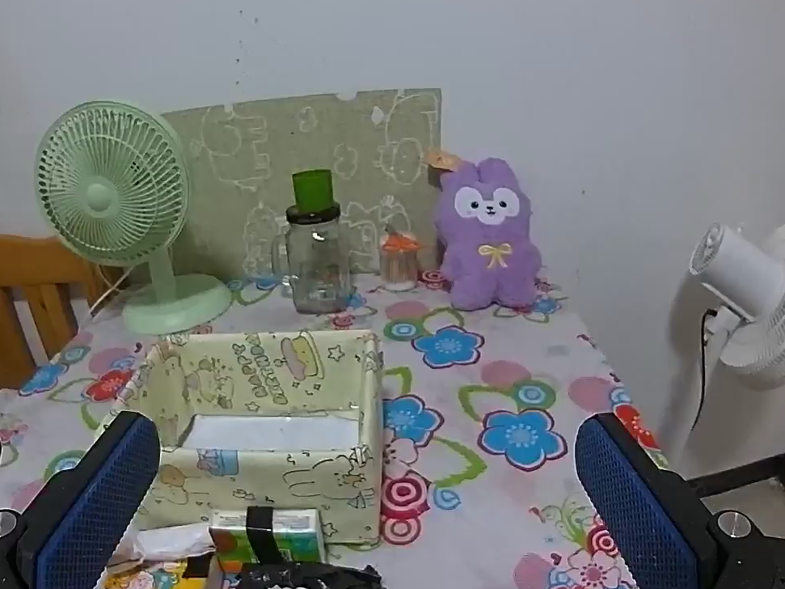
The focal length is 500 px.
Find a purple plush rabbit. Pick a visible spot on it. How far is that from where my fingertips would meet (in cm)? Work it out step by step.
Where the fingertips would meet: pixel (372, 411), depth ≈ 12.9 cm
Purple plush rabbit: pixel (482, 213), depth ≈ 65.8 cm
Ahead = object depth - fingertip depth = 65.8 - 12.9 = 52.9 cm
Right of the fingertips ≈ 15.2 cm
Down from the fingertips ≈ -11.7 cm
Distance = sqrt(ahead^2 + right^2 + down^2) = sqrt(52.9^2 + 15.2^2 + (-11.7)^2) = 56.3 cm
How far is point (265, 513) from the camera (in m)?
0.294
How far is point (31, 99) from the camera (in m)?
0.698
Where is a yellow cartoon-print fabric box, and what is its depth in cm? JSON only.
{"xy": [324, 370], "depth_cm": 43.1}
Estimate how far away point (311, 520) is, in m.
0.290
